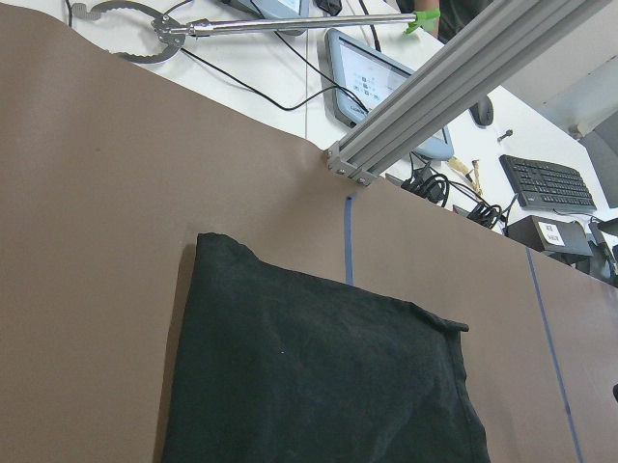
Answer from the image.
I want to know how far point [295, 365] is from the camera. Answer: 402 mm
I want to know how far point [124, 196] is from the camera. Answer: 388 mm
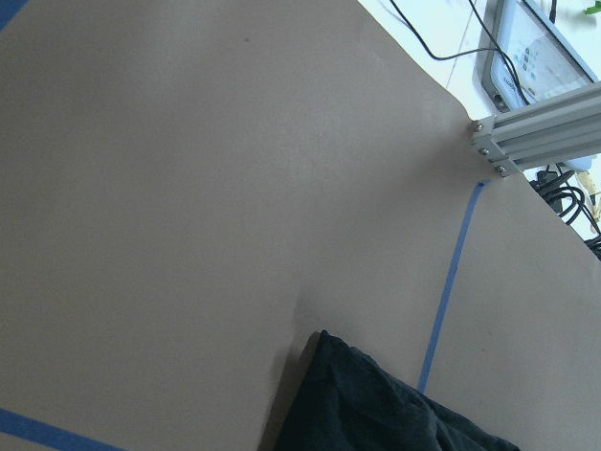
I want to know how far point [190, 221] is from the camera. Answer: 293 mm
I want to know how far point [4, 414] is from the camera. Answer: 225 mm
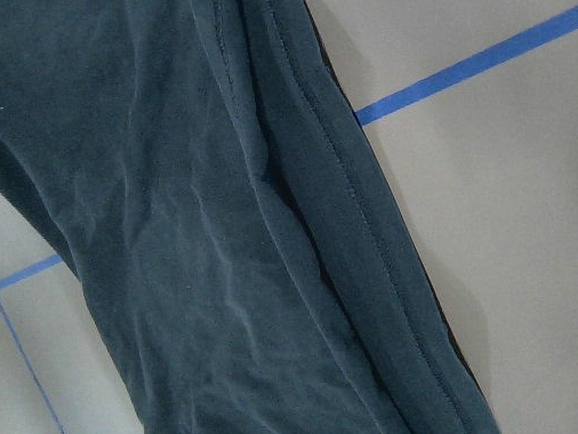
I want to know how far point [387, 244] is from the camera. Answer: 317 mm
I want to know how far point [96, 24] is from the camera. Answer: 406 mm
